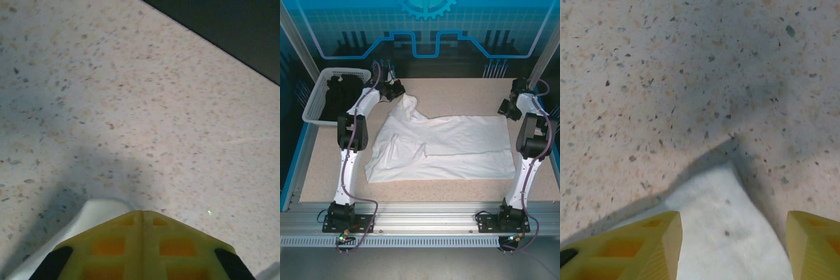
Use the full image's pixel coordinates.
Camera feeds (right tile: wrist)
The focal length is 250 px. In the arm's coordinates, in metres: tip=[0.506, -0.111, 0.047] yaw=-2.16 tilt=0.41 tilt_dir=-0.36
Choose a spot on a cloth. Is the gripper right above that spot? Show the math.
Cloth: at (722, 211)
Spot straight below the gripper: (739, 199)
Error right in the picture ≈ -0.009 m
Error up in the picture ≈ -0.007 m
Picture right, in the arm's axes = (cos(yaw), sin(yaw)) = (cos(-2.16), sin(-2.16)) = (-0.556, -0.831)
Picture up, in the arm's axes = (-sin(yaw), cos(yaw)) = (0.831, -0.556)
Move = error right × picture right + error up × picture up = -0.009 × (-0.556, -0.831) + (-0.007) × (0.831, -0.556) = (-0.001, 0.011) m
Goal = tip + move = (0.506, -0.111) + (-0.001, 0.011) = (0.505, -0.100) m
Length of the move = √((-0.001)² + 0.011²) = 0.011 m
Lined up (within 0.02 m)? 0.011 < 0.02, so yes
